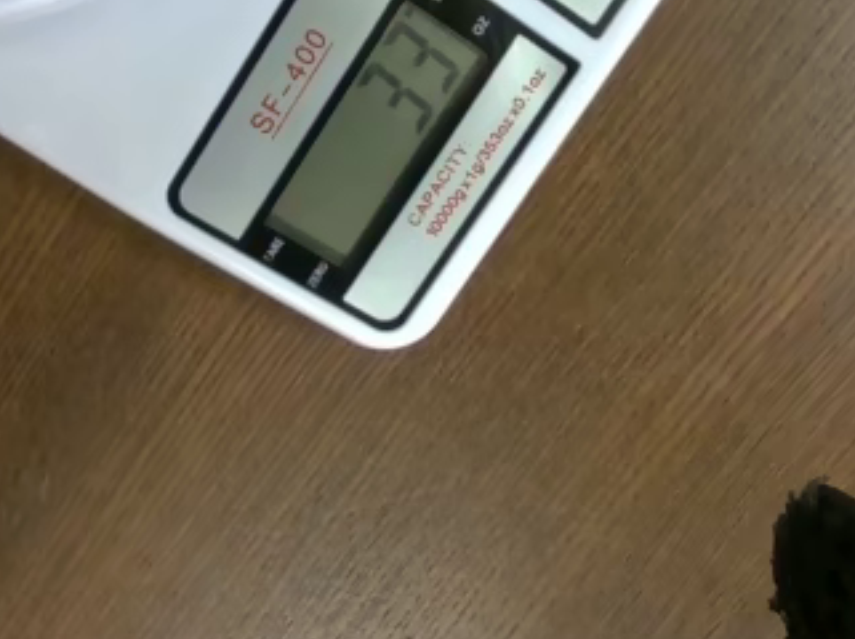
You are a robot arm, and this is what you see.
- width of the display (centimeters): 2
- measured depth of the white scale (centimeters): 17
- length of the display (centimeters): 5
